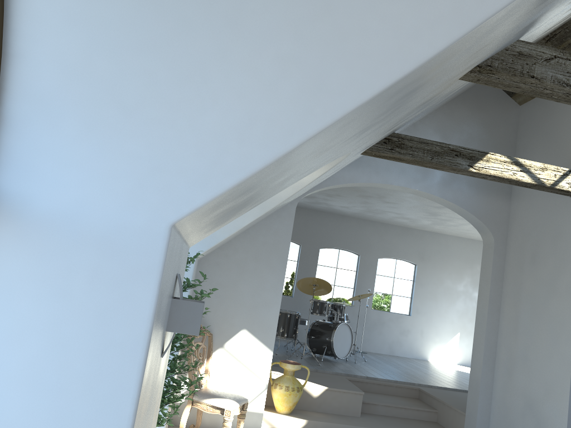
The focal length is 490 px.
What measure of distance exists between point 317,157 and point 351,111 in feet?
2.54

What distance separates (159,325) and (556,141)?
5.53 metres

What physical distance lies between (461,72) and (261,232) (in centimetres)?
352

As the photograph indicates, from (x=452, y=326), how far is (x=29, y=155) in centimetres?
1144

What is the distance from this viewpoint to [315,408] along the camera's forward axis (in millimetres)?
6370

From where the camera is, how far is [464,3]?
128cm

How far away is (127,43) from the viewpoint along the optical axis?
50.8 inches

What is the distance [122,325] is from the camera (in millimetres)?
1305

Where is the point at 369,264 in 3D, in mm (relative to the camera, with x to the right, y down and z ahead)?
(1917, 1153, 11297)

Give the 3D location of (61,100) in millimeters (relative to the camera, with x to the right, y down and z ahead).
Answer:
(-595, -303, 1313)

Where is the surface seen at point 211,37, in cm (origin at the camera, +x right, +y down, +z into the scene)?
(-19, -46, 130)

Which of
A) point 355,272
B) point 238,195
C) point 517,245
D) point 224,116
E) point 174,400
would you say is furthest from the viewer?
point 355,272

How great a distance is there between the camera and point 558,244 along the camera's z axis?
533 cm

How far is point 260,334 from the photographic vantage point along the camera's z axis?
5.66 m

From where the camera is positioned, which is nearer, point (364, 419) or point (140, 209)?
point (140, 209)

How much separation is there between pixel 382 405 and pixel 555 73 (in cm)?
519

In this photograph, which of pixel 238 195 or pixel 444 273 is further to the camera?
pixel 444 273

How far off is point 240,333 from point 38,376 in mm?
4471

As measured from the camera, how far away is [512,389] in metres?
5.66

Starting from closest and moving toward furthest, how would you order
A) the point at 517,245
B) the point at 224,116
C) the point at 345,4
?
the point at 345,4
the point at 224,116
the point at 517,245

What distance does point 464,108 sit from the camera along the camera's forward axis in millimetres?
6395

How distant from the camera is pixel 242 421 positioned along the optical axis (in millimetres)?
5170

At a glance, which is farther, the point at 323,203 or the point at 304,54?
the point at 323,203
